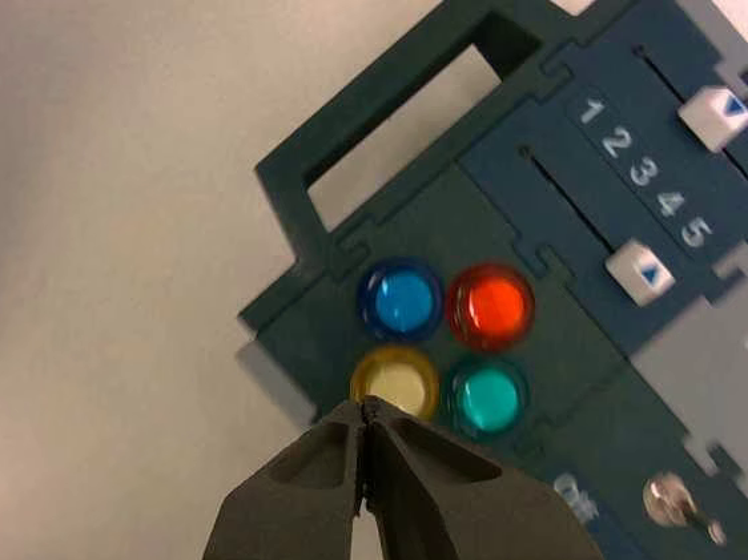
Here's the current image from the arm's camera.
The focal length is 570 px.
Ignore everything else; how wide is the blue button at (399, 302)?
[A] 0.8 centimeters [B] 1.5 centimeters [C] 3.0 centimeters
C

